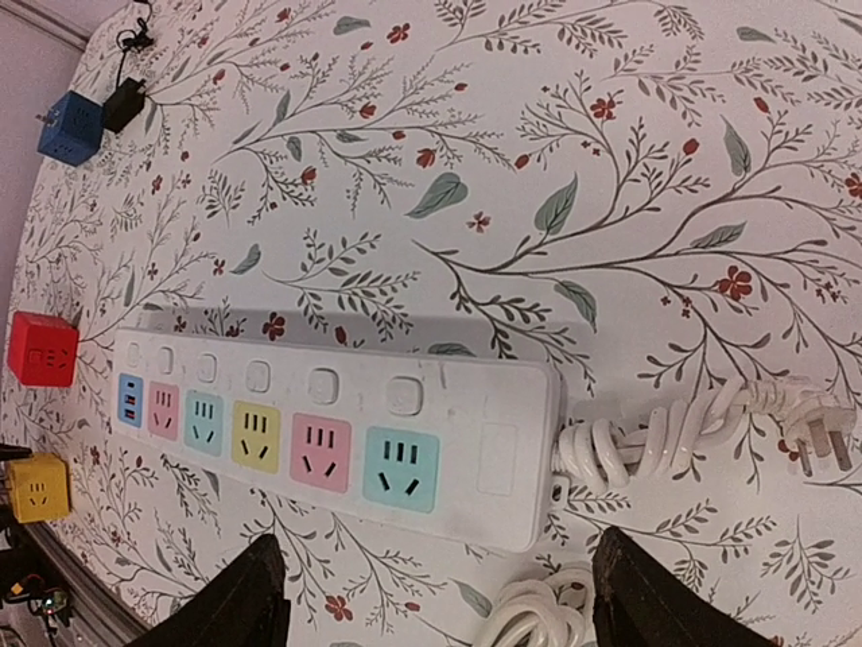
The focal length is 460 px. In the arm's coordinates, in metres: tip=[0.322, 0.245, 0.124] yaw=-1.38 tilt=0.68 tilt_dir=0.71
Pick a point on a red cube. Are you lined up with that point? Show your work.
Red cube: at (43, 344)
Going straight down, the gripper lands at: (517, 485)
Gap right in the picture: about -0.420 m
Gap up in the picture: about 0.072 m
Picture right, in the arm's axes = (cos(yaw), sin(yaw)) = (cos(-1.38), sin(-1.38)) = (0.190, -0.982)
Picture up, in the arm's axes = (-sin(yaw), cos(yaw)) = (0.982, 0.190)
Move = gap right * picture right + gap up * picture up = -0.420 * (0.190, -0.982) + 0.072 * (0.982, 0.190) = (-0.009, 0.426) m
Goal = tip + move = (0.322, 0.245) + (-0.009, 0.426) = (0.313, 0.671) m
Distance to move = sqrt((-0.009)^2 + 0.426^2) = 0.426 m
Lined up (within 0.02 m)? 0.426 >= 0.02, so no
